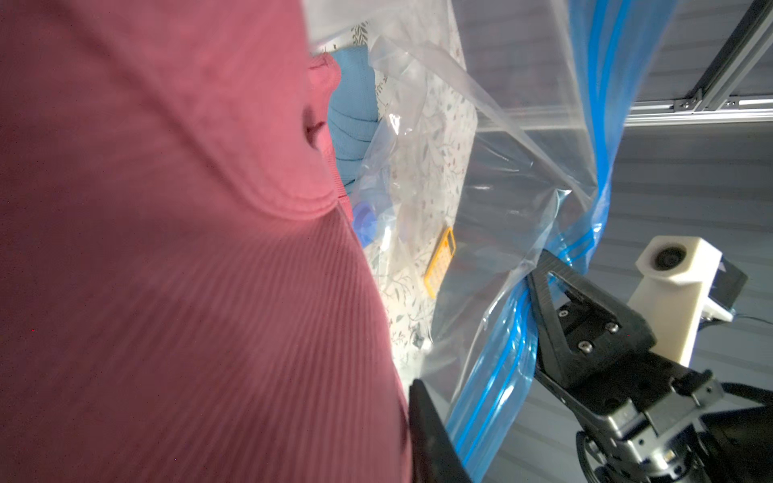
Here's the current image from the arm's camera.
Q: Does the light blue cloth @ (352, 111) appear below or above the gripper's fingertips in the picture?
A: above
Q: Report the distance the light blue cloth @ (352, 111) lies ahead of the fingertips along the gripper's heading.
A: 255 millimetres
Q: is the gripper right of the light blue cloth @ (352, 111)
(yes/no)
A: yes
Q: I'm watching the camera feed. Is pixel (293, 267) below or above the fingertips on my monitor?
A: above
